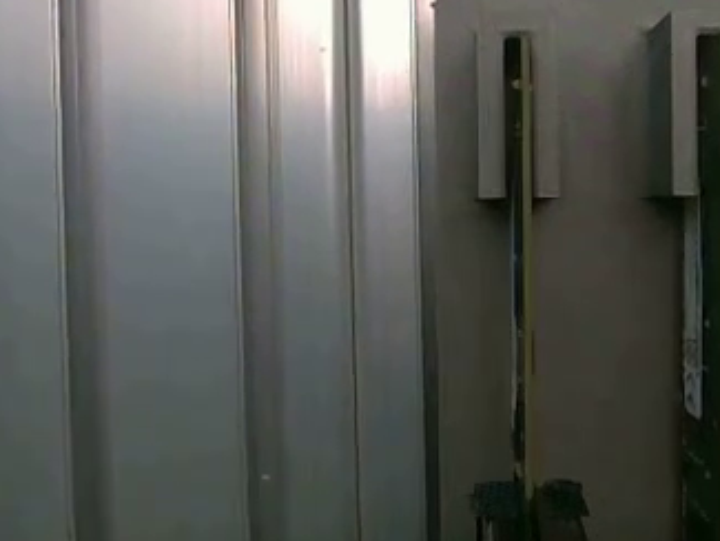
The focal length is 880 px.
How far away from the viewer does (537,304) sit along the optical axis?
0.183 meters

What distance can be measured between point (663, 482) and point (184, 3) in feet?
0.485

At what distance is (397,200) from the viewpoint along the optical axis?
0.634 ft

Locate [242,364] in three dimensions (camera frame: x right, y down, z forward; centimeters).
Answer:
(-2.6, 2.1, 20.1)

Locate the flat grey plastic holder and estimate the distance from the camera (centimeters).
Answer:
(608, 397), 18.2 centimeters

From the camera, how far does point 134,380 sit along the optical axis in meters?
0.204

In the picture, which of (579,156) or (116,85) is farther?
(116,85)

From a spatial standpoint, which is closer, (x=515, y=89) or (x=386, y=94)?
(x=515, y=89)

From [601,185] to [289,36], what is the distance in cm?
7.6

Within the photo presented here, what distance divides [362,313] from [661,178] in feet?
0.234

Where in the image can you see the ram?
(521, 309)

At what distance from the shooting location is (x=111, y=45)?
0.200 metres

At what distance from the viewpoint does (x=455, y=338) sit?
0.187m

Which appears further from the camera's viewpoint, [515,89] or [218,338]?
[218,338]

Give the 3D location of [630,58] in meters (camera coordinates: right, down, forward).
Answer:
(0.057, -0.044, 0.176)

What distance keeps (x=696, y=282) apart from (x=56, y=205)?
0.140m

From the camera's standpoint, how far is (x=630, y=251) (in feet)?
0.587

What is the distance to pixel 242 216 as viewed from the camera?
0.199 m

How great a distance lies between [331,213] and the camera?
0.196 metres
